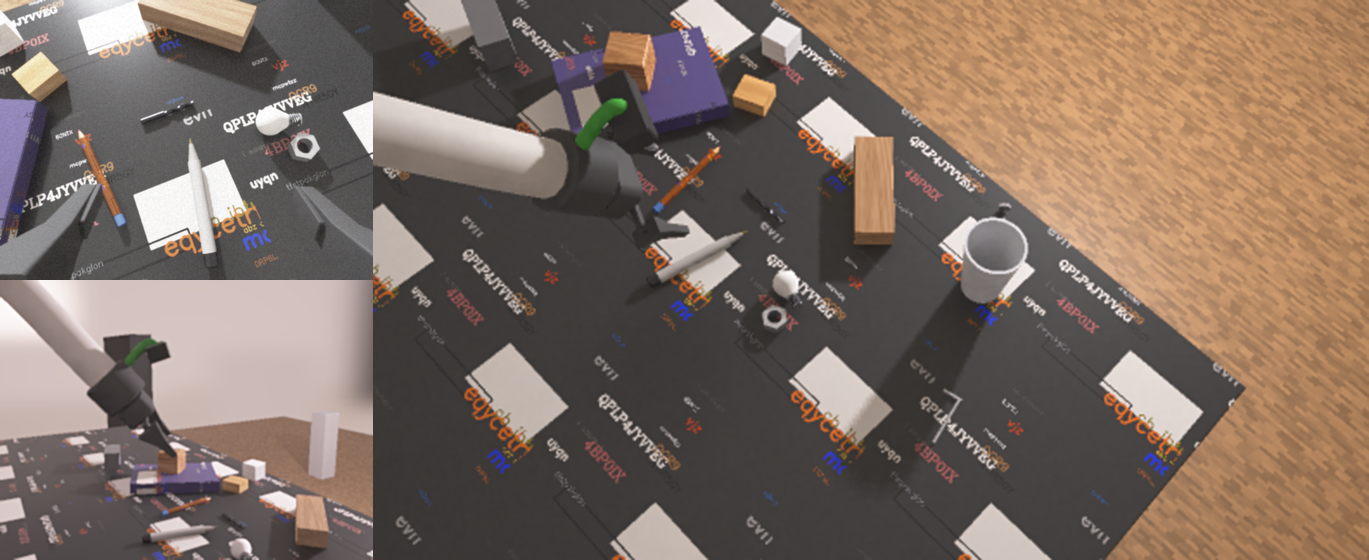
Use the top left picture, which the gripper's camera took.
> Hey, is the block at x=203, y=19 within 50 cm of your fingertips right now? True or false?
true
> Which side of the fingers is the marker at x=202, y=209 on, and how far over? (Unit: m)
In the left-right direction, the marker at x=202, y=209 is displaced from the claw by 0.012 m right.
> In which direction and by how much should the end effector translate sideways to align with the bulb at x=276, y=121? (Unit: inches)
I need to move sideways to line up with the bulb at x=276, y=121, and the move is 3.5 in right.
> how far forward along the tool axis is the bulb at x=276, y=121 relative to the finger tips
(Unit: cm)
In the pointing direction, the distance still to close between the jaws and the bulb at x=276, y=121 is 15.1 cm.
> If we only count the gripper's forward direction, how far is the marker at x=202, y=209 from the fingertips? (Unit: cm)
The marker at x=202, y=209 lies ahead of the gripper tips, along the gripper axis, by 10.9 cm.
